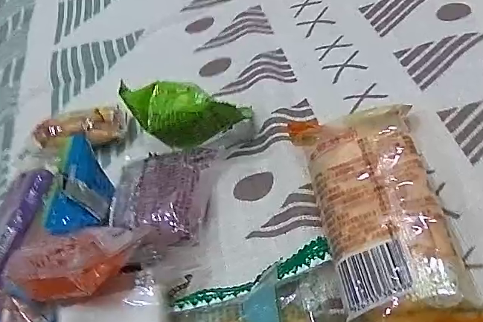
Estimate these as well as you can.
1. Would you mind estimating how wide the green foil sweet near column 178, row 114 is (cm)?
2.8cm.
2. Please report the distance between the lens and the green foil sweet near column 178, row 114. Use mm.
228mm.
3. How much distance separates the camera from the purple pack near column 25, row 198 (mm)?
233mm.
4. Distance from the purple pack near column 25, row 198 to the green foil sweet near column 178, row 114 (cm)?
8.1cm.
